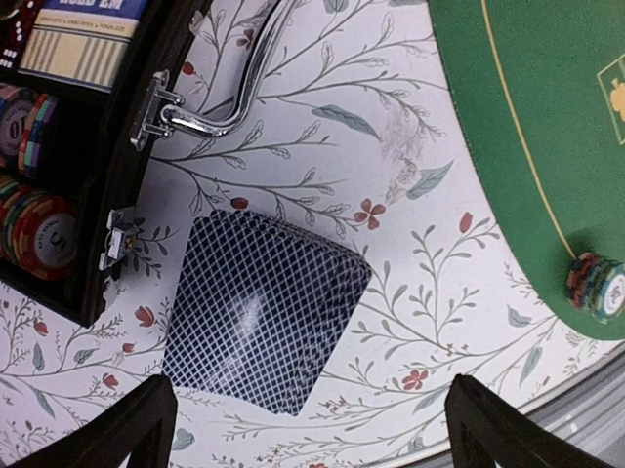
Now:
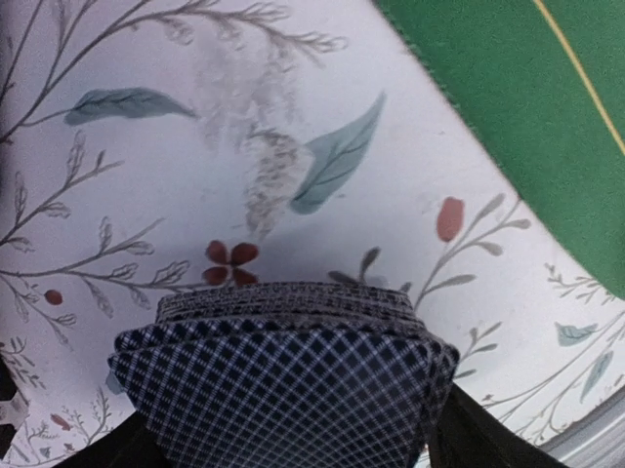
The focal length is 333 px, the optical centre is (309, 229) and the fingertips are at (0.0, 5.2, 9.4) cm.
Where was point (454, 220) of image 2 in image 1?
[467, 223]
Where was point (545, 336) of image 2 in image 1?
[501, 311]
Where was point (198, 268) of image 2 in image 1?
[353, 210]
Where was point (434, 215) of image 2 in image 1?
[459, 218]
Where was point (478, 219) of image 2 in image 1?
[477, 226]
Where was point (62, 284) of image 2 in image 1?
[253, 196]
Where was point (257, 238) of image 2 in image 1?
[387, 204]
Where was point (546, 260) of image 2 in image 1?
[505, 260]
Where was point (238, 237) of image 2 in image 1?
[379, 200]
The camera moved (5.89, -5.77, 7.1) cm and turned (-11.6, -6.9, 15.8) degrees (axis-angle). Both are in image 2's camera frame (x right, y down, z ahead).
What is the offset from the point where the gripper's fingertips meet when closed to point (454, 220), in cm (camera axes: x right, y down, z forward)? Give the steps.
In image 1: (467, 223)
Lens distortion: noticeable, but triangulation still works here
Without the rotation = (467, 223) rotated by (11.6, 6.9, -15.8) degrees = (508, 98)
Disparity in y = 98 - 220 = -122 px
Pixels from centre = 98 - 229 = -131 px
Depth = (focal length * move down - pixels from centre * move ahead) / disparity = (333 * (-5.77) - (-131) * 7.1) / (-122) = (-1921.41 - (-930.1)) / (-122) = -991.31 / (-122) = 8.1 cm
Right of the camera: about 3.8 cm
Down from the camera: about -0.2 cm
Offset = (right, down, depth) - fingertips = (3.8, -0.2, 8.1) - (0.0, 5.2, 9.4) = (3.8, -5.4, -1.3) cm
Between the fingers? no
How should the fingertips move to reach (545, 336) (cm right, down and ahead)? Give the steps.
In image 1: (501, 311)
Lens distortion: too large to triangulate
Estimated depth: about 9.1 cm
Right of the camera: about 8.1 cm
Down from the camera: about 3.7 cm
Offset = (right, down, depth) - fingertips = (8.1, 3.7, 9.1) - (0.0, 5.2, 9.4) = (8.1, -1.5, -0.3) cm
Between the fingers? no
